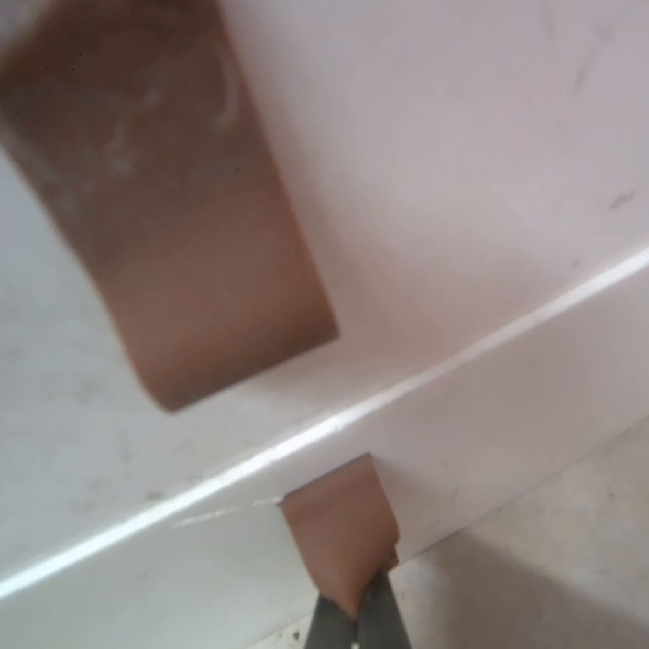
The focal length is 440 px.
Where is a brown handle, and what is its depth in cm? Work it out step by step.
Location: (98, 74)
Endpoints: (38, 195), (250, 99)
Span in pixels = sqrt((250 - 38)^2 + (195 - 99)^2) = 233 px
Physical span ≈ 2.0 cm
Depth = focal length * physical span / span in pixels = 440 * 2.0 / 233 = 3.8 cm
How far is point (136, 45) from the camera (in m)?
0.036
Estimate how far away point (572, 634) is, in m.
0.112
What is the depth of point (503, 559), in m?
0.126
